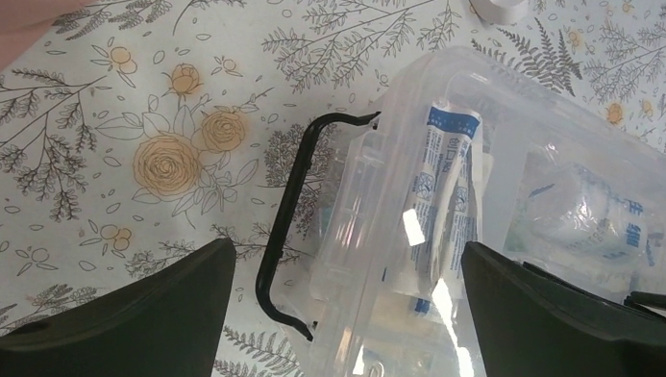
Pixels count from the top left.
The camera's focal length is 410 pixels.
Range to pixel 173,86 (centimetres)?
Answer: Pixel 173,86 sits about 26.6 cm away.
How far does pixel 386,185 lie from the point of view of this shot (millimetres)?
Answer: Estimated at 168 mm.
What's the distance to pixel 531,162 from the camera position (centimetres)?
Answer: 19.1 cm from the camera.
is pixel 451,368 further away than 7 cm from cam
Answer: Yes.
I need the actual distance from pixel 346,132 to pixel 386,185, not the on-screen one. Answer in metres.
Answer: Around 0.136 m.
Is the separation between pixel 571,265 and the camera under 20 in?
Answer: Yes.
